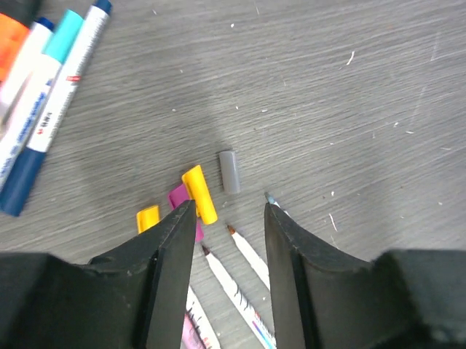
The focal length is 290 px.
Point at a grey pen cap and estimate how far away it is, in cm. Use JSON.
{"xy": [228, 163], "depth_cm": 21.0}
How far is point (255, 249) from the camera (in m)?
0.22
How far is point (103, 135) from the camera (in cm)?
18.5
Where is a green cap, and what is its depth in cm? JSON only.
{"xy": [60, 43], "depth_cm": 16.4}
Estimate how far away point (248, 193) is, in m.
0.22
